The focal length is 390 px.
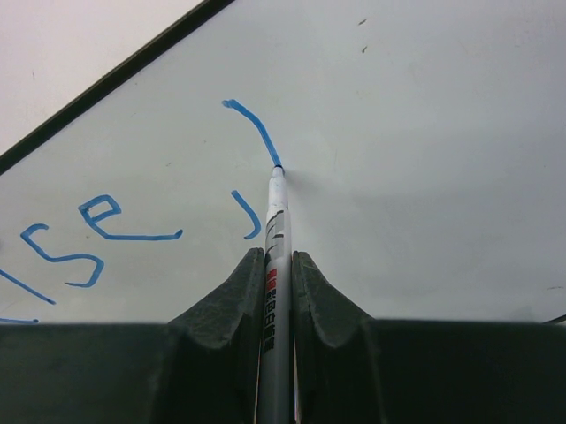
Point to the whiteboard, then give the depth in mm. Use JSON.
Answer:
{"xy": [461, 160], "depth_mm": 183}

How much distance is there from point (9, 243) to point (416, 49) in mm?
207

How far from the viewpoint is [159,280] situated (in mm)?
211

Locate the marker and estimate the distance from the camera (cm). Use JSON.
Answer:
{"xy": [276, 212], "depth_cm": 15.4}

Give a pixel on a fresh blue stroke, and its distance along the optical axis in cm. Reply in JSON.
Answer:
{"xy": [266, 136], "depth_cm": 16.7}

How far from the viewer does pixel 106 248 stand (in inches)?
7.69

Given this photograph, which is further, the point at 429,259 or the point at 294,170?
the point at 429,259

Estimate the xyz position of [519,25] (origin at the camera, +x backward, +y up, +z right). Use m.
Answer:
(-0.147, 0.073, 0.092)

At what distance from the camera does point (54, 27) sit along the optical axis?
1.741 feet

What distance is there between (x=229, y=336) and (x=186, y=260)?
0.471ft

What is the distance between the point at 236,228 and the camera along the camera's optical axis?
0.639 feet

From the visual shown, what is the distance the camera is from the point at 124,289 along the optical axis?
21.3 centimetres

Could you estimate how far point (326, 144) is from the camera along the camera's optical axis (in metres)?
0.17

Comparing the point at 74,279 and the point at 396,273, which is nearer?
the point at 74,279

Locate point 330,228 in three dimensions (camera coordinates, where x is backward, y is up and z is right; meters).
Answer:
(-0.200, -0.009, 0.025)

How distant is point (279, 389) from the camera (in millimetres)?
88

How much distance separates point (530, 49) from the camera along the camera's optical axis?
153mm

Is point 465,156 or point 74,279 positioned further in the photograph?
point 74,279

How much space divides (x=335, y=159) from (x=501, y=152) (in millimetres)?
81

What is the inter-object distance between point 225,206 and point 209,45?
0.241 ft
